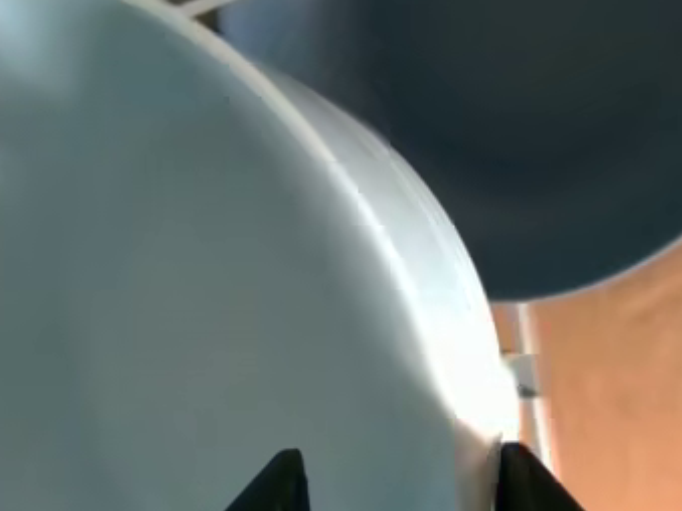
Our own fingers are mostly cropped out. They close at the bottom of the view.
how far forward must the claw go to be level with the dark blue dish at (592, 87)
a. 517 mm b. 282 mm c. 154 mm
c.
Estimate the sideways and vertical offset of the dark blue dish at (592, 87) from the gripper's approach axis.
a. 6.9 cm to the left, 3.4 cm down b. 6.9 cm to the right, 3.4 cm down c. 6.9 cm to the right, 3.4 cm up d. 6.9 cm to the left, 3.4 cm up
c.
